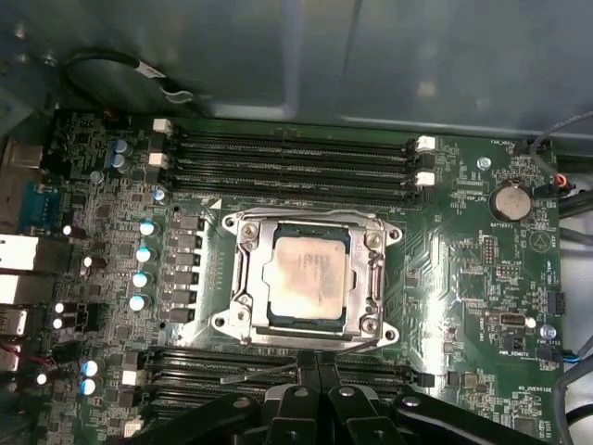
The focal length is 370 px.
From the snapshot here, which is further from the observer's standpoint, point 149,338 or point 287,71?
point 149,338

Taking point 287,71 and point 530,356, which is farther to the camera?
point 530,356

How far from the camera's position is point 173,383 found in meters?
0.195

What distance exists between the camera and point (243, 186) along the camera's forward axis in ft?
0.693

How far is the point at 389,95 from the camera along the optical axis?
0.608 feet

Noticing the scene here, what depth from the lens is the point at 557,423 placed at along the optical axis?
19.3cm

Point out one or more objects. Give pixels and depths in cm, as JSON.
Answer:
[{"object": "cpu", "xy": [310, 283], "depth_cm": 19.8}]

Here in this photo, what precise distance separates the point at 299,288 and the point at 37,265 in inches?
5.26

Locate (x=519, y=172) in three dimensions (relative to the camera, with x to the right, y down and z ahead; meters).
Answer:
(0.133, -0.032, 0.215)

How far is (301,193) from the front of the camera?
0.690 feet

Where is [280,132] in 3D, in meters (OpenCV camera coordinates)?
(-0.008, -0.056, 0.219)

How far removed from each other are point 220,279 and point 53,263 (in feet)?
0.292

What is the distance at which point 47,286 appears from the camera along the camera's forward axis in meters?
0.200

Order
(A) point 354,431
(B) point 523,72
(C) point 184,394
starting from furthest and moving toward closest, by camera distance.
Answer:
1. (C) point 184,394
2. (B) point 523,72
3. (A) point 354,431

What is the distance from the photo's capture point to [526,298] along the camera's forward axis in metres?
0.204

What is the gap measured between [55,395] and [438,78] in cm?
25.4

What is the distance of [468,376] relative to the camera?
7.71 inches

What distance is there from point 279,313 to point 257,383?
0.038m
